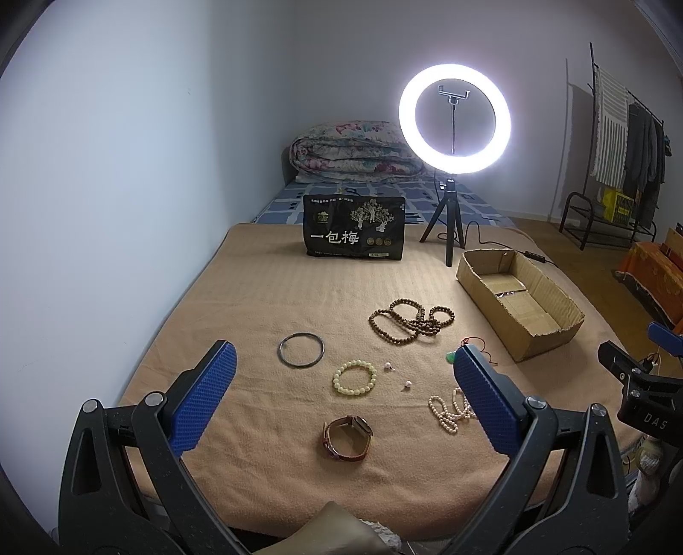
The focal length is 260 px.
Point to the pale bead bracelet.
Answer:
(354, 378)

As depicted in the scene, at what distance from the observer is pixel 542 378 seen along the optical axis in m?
0.30

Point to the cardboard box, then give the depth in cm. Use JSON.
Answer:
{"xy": [529, 342], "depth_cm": 30.6}

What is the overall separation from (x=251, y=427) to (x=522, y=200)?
7.762 feet

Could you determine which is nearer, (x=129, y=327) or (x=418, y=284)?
(x=129, y=327)

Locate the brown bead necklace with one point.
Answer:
(410, 321)

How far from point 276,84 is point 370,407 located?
4.406 ft

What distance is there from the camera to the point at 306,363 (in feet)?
1.21

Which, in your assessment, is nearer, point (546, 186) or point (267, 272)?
point (267, 272)

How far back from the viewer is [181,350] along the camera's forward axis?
0.37m

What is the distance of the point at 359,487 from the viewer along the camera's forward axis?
21.2 cm

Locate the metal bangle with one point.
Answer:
(300, 349)

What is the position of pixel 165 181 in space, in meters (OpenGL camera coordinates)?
(-0.364, 0.181, -0.430)

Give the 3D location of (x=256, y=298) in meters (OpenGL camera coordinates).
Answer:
(-0.170, -0.057, -0.495)

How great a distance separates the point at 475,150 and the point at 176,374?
28.99 inches

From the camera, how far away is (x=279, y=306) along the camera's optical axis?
1.563 feet

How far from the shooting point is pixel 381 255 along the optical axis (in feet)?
2.01

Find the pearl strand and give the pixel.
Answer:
(446, 416)

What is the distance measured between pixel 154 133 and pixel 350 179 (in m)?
1.05

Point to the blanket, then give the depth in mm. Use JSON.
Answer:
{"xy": [264, 290], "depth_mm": 516}

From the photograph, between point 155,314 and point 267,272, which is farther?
point 267,272

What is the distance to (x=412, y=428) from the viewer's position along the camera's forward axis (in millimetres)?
275

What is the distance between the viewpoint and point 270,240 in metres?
0.71
